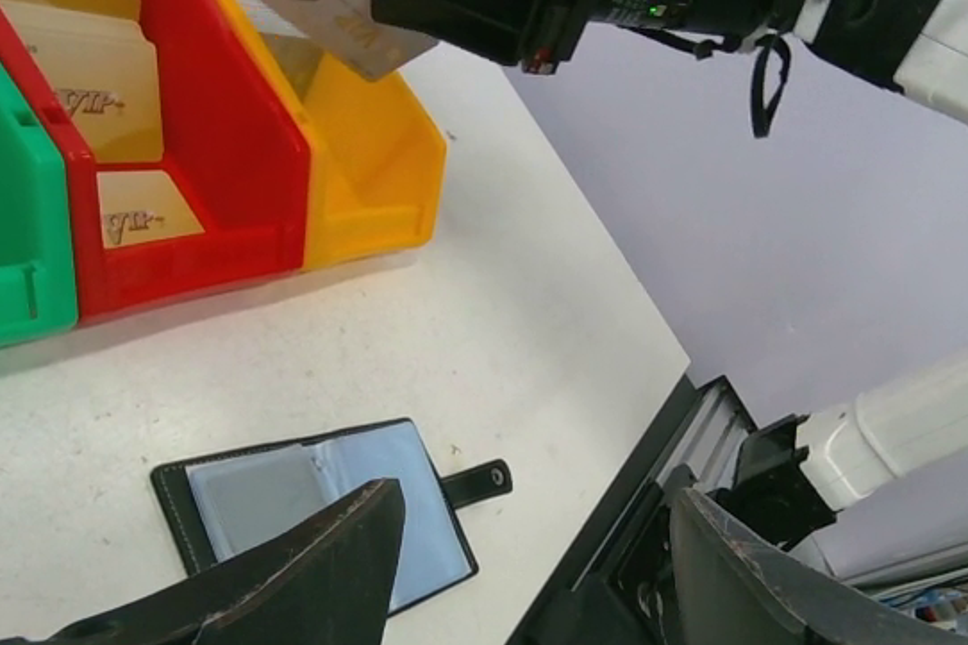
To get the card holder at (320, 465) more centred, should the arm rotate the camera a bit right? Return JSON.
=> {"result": "no"}
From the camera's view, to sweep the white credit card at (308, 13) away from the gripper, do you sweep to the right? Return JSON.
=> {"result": "no"}
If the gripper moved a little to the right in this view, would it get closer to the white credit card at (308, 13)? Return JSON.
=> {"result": "no"}
